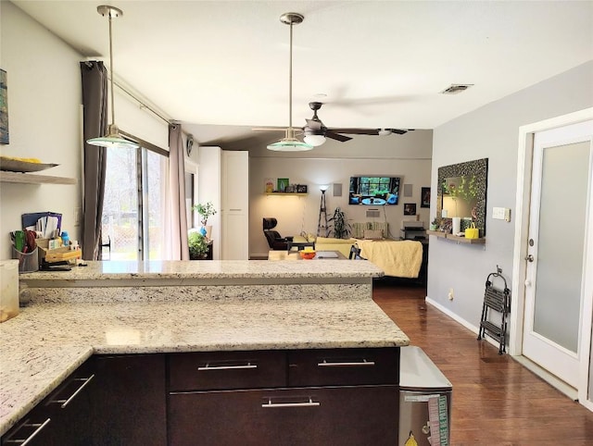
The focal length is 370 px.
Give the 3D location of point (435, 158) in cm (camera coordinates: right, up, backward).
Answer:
(185, 86, -492)

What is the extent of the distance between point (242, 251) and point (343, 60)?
557cm

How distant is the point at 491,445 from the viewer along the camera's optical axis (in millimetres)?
2117

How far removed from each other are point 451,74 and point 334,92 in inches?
39.7

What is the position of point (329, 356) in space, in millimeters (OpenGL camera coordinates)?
(124, -503, -1390)

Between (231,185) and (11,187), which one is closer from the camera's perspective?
(11,187)

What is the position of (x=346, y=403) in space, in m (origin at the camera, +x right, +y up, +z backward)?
(0.19, -0.68, -1.40)

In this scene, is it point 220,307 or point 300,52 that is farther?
point 300,52

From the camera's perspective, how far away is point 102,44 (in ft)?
7.68

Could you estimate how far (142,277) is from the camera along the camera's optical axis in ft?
6.01

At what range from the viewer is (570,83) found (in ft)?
8.84

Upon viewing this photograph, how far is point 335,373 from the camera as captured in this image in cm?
139

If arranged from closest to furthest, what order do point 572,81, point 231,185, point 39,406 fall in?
point 39,406 < point 572,81 < point 231,185

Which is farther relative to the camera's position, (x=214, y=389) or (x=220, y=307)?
(x=220, y=307)

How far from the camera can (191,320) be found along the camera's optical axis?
5.21ft

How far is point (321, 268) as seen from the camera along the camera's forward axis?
6.47 ft

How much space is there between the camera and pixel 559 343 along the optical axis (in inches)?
112

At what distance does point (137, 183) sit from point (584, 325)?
13.5 ft

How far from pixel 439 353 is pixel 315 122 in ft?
8.45

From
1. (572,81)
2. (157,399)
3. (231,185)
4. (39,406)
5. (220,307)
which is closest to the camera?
(39,406)

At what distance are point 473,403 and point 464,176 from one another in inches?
97.9

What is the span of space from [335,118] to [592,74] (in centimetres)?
257

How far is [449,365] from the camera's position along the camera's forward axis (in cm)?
314
